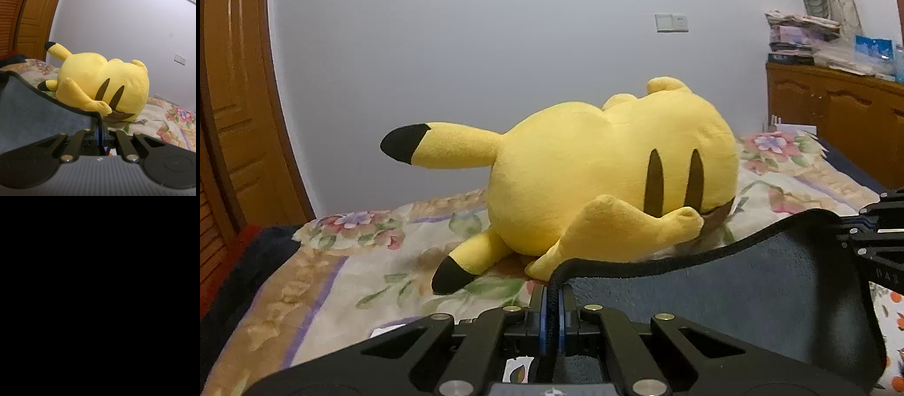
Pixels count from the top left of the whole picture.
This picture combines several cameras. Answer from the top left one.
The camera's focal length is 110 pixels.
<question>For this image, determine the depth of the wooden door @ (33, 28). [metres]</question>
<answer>~1.156 metres</answer>
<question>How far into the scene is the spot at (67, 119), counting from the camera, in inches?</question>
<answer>~6.6 inches</answer>
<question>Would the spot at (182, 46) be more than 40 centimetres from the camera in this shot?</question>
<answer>yes</answer>
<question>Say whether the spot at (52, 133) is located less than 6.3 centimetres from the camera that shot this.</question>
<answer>no</answer>
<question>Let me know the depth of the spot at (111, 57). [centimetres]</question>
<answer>~137.1 centimetres</answer>
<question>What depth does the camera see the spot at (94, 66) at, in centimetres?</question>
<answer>~40.3 centimetres</answer>
